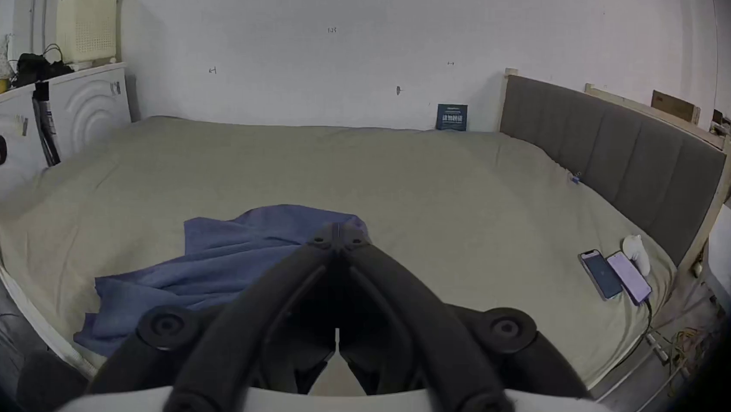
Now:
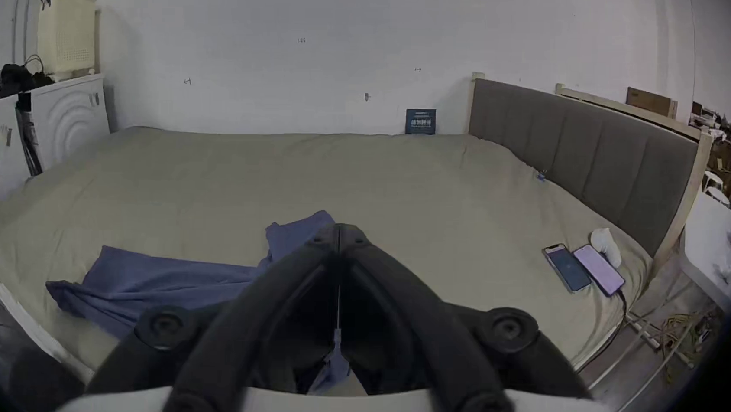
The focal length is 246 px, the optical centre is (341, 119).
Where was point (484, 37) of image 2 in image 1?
[516, 33]
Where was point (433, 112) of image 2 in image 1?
[464, 108]
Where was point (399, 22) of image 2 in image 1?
[431, 14]
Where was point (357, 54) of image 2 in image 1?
[388, 46]
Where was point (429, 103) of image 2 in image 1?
[461, 98]
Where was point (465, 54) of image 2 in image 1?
[497, 50]
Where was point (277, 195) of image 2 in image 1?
[307, 191]
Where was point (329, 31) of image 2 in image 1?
[359, 21]
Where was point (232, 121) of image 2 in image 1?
[257, 112]
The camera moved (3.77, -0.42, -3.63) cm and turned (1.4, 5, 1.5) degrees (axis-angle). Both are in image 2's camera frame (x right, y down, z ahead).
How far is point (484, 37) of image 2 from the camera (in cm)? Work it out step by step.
In image 1: (516, 33)
Lens distortion: too large to triangulate
Estimated depth: about 120.8 cm
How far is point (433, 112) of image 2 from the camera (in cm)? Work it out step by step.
In image 1: (464, 108)
Lens distortion: too large to triangulate
Estimated depth: about 129.1 cm
